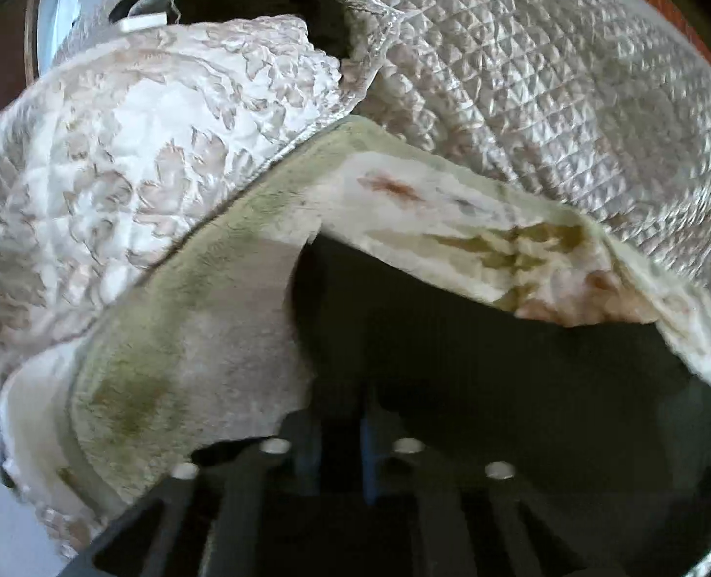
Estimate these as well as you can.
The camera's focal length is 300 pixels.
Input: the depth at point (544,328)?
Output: Approximately 17.2 centimeters.
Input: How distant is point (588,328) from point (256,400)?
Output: Approximately 22.5 centimeters.
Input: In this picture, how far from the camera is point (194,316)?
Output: Approximately 13.3 centimeters.
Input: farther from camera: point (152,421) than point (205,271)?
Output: No.
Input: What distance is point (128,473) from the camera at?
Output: Approximately 7.7 centimeters.
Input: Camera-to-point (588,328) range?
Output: Approximately 17.3 centimeters.
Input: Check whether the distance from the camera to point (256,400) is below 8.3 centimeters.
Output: No.
